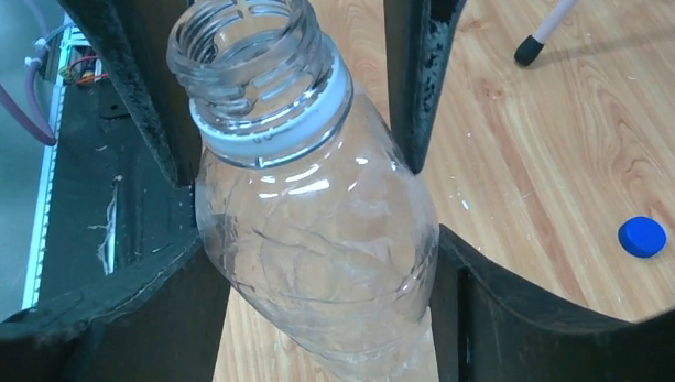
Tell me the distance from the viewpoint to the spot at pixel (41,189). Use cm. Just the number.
40.5
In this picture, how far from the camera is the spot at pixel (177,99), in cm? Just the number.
9.7
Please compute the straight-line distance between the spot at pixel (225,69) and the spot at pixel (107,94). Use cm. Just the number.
43.0
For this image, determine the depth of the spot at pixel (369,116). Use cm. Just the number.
10.1
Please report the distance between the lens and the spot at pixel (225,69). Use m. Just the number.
0.077
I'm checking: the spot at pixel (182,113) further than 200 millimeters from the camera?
No.
